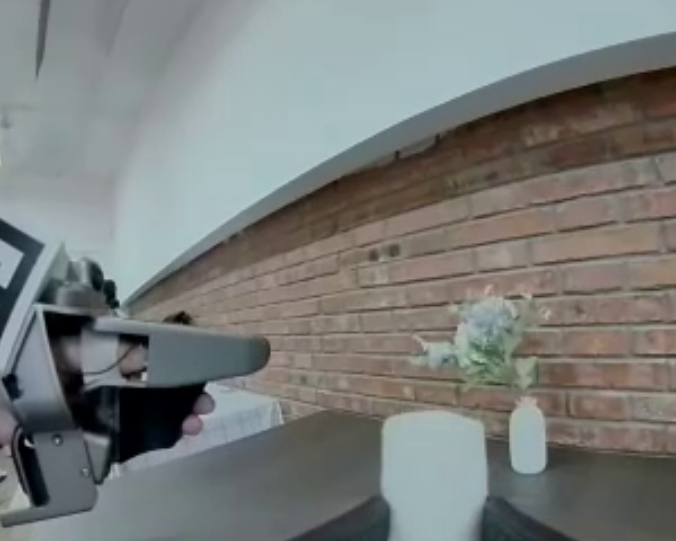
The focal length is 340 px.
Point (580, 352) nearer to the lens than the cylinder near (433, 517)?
Nope.
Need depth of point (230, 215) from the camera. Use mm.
1252 millimetres.
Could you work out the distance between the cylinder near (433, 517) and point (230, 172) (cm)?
133 centimetres.
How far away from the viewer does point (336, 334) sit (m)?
1.00 metres.
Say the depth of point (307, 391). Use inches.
44 inches.
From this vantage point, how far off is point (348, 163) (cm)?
85 centimetres.
